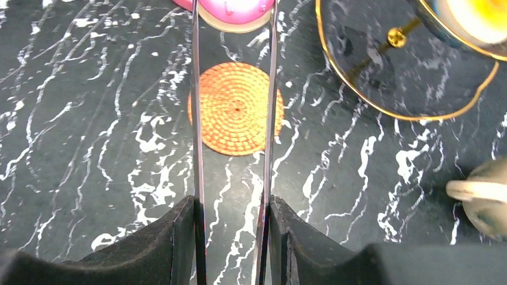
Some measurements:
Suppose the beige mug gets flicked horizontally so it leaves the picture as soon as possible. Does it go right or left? Right
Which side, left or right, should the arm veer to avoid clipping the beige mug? Left
